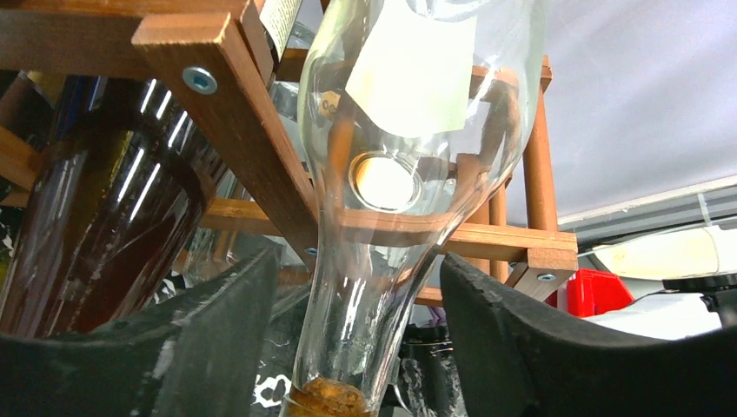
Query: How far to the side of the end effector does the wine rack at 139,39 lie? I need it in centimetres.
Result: left: 4.3 centimetres
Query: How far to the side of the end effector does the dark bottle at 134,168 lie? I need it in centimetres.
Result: left: 7.9 centimetres
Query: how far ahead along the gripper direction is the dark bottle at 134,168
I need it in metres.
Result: 0.016 metres
